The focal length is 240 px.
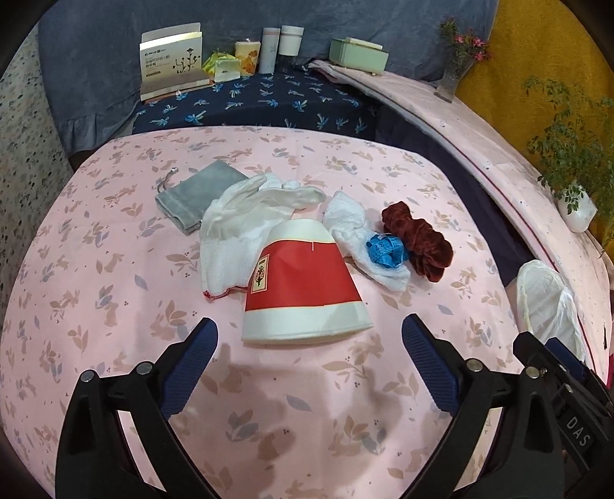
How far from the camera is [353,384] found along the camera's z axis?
0.510 ft

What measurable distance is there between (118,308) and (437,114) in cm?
81.1

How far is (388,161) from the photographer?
1.140 feet

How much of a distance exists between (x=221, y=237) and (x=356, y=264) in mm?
121

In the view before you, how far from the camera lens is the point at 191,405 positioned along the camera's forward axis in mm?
127

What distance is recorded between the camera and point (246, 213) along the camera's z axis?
197 mm

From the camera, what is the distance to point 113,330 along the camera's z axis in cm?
14.1

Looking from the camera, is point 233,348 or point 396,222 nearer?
point 233,348

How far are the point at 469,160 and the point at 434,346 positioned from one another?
48.5cm

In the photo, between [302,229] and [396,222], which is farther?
[396,222]

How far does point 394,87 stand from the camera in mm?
620

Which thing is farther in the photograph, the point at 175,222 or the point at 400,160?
the point at 400,160

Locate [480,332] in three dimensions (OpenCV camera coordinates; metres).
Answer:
(0.186, 0.091, 0.193)

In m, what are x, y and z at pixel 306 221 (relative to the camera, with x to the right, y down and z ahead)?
(-0.001, -0.021, 0.180)

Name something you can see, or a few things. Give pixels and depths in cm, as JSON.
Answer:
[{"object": "pink floral bench", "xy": [115, 307], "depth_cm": 15.2}, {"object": "flattened red-and-white paper cup", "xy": [303, 288], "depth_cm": 15.5}]

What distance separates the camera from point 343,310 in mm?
155

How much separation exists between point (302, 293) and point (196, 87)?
2.241 feet

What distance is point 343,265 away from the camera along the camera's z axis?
0.18m
